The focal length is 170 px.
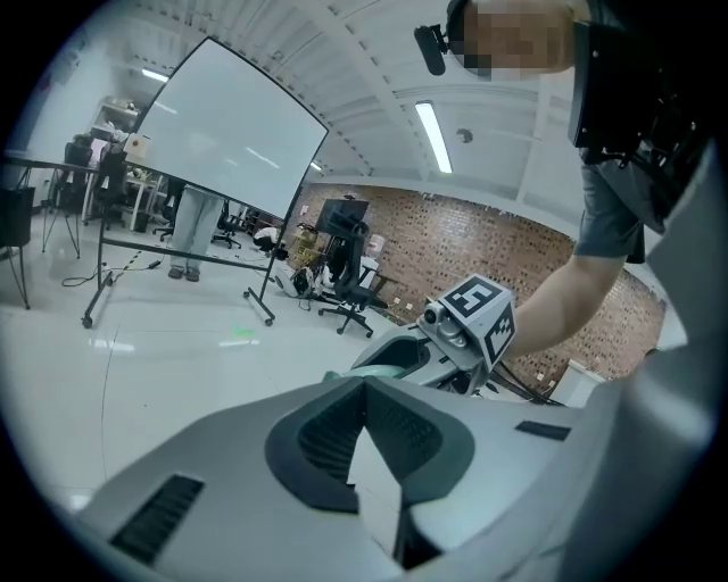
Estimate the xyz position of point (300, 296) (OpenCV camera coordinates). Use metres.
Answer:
(-1.140, 0.191, 2.786)

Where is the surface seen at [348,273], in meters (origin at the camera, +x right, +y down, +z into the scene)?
(-0.262, -0.156, 2.291)

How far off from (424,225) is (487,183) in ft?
5.98

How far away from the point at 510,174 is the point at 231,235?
7.19m

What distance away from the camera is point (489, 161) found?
254.3cm

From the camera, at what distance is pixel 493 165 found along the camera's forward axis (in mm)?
2583

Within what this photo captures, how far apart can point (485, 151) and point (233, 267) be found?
201.96 inches

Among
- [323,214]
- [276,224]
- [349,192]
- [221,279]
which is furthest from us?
[276,224]

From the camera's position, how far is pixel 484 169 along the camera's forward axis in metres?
2.84

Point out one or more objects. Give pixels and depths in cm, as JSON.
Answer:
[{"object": "brick wall", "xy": [478, 243], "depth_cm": 322.3}]

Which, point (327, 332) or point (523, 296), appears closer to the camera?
point (327, 332)

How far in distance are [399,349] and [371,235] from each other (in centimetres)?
449.6

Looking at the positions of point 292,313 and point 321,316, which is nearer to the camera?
point 292,313

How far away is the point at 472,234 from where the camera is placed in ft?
10.78

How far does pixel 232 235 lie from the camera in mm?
4074

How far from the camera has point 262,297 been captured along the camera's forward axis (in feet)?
5.82

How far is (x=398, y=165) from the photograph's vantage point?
161.73 inches

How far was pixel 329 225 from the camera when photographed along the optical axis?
4159 mm
